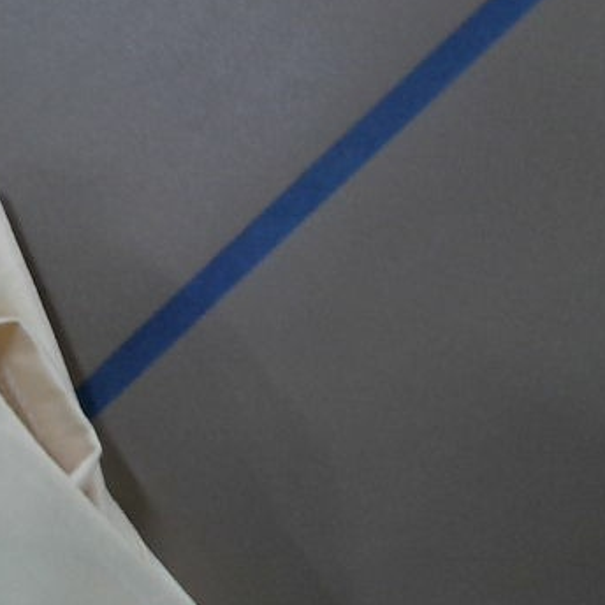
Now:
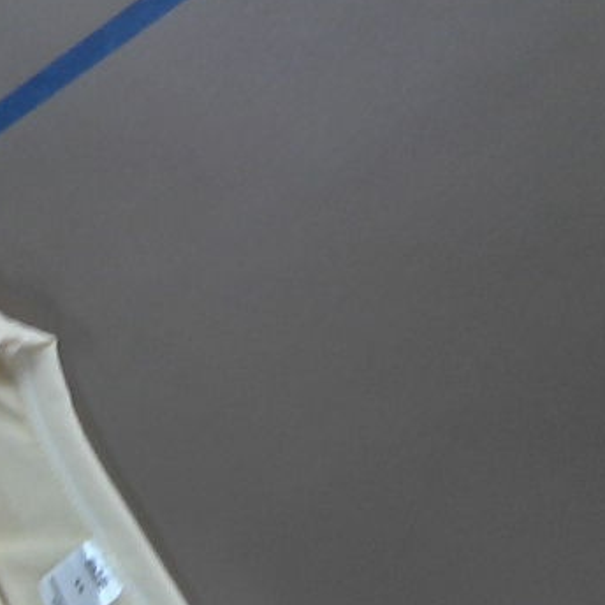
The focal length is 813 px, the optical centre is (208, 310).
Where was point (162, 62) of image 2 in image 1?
[179, 406]
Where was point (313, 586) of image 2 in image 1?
out of view
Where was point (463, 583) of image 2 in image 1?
out of view
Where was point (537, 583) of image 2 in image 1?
out of view
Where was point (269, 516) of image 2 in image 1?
out of view
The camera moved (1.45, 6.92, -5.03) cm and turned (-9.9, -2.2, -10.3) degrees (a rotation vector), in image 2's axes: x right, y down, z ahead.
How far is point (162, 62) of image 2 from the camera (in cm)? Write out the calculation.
In image 1: (179, 406)
Lens distortion: small
Corrected for the turn = (179, 406) rotated by (9.9, 2.2, 10.3) degrees = (206, 262)
Parallax in y = 262 − 62 = 200 px
Pixels from centre = 262 − 310 = -48 px
Depth = (focal length × move down − pixels from centre × move ahead) ÷ parallax = (813 × 6.92 − (-48) × (-5.03)) ÷ 200 = (5625.96 − 241.44) ÷ 200 = 5384.52 ÷ 200 = 26.9 cm
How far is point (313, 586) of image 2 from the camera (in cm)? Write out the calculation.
In image 1: out of view, so can't triangulate
Depth ≈ 25.1 cm
